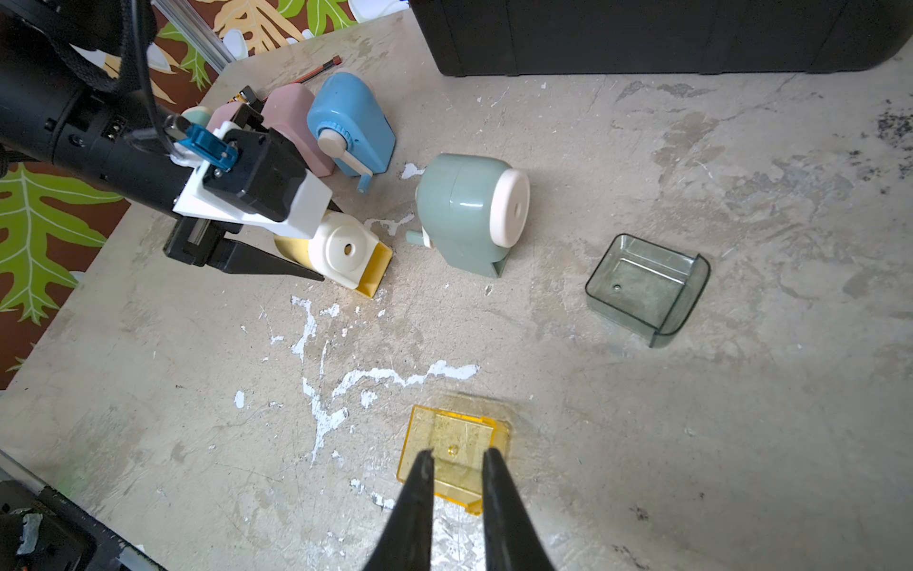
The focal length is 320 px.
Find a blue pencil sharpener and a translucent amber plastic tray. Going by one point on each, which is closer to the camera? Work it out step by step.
Blue pencil sharpener: pixel (347, 122), depth ≈ 31.0 cm
Translucent amber plastic tray: pixel (458, 437), depth ≈ 22.4 cm
Comparison: 22.4 < 31.0
Closer: translucent amber plastic tray
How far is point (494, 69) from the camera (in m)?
0.365
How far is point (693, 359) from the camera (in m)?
0.200
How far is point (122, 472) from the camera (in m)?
0.319
